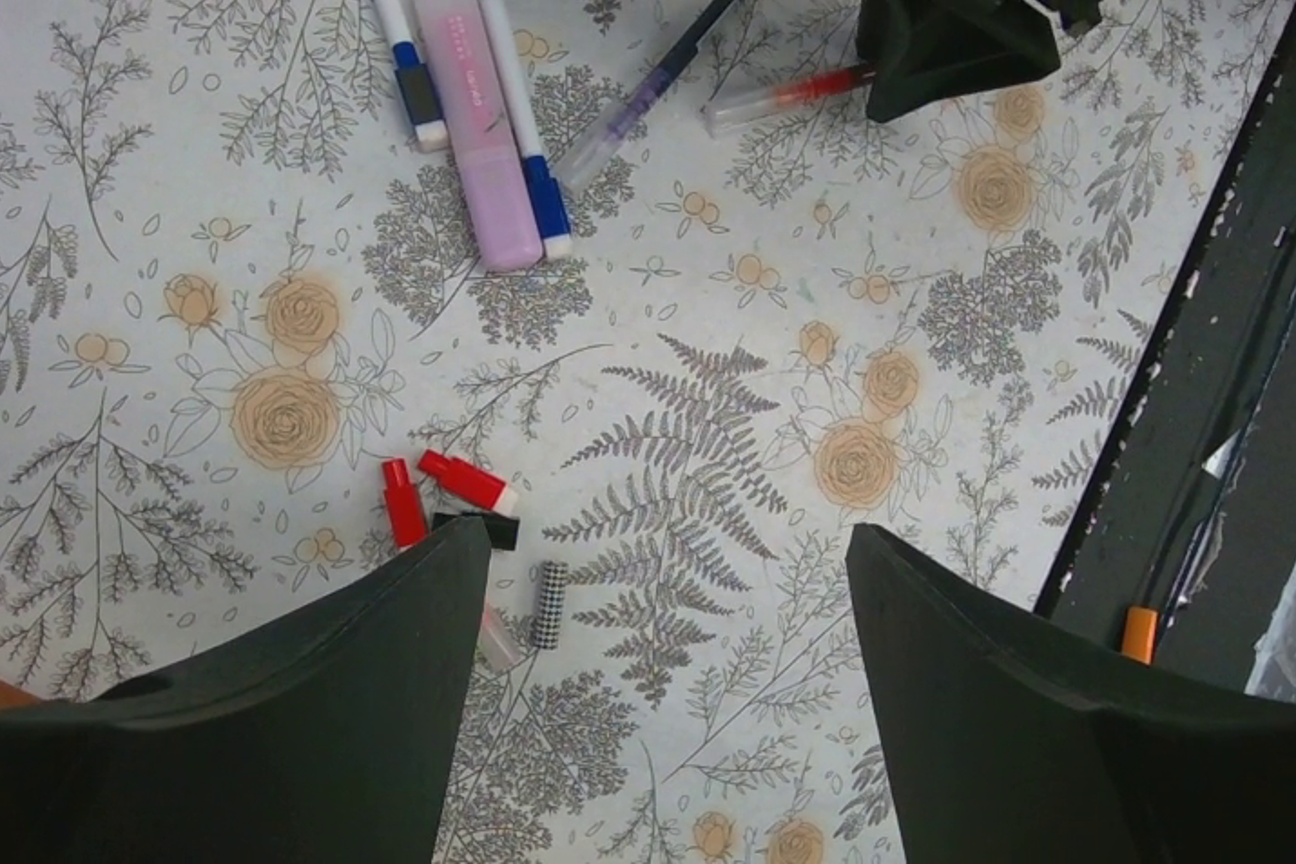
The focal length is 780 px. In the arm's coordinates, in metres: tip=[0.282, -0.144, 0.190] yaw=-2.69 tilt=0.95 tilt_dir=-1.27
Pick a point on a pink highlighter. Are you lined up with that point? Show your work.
Pink highlighter: at (461, 66)
Where the gripper would land if lowered vertically: (586, 508)
Error right in the image ≈ -0.053 m
Error up in the image ≈ 0.170 m
Image right, in the arm's axes = (cos(yaw), sin(yaw)) = (cos(-2.69), sin(-2.69)) = (-0.900, -0.436)
Image up, in the arm's axes = (-sin(yaw), cos(yaw)) = (0.436, -0.900)
Move = error right × image right + error up × image up = -0.053 × (-0.900, -0.436) + 0.170 × (0.436, -0.900) = (0.122, -0.130) m
Goal = tip + move = (0.282, -0.144) + (0.122, -0.130) = (0.404, -0.274) m
Distance to move = √(0.122² + (-0.130)²) = 0.178 m
Lined up (within 0.02 m)? 0.178 ≥ 0.02, so no
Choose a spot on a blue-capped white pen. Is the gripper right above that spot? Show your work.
Blue-capped white pen: at (551, 220)
Where the gripper would land if lowered vertically: (586, 508)
Error right in the image ≈ -0.017 m
Error up in the image ≈ 0.115 m
Image right, in the arm's axes = (cos(yaw), sin(yaw)) = (cos(-2.69), sin(-2.69)) = (-0.900, -0.436)
Image up, in the arm's axes = (-sin(yaw), cos(yaw)) = (0.436, -0.900)
Move = error right × image right + error up × image up = -0.017 × (-0.900, -0.436) + 0.115 × (0.436, -0.900) = (0.065, -0.096) m
Goal = tip + move = (0.282, -0.144) + (0.065, -0.096) = (0.347, -0.240) m
Distance to move = √(0.065² + (-0.096)²) = 0.116 m
Lined up (within 0.02 m)? 0.116 ≥ 0.02, so no
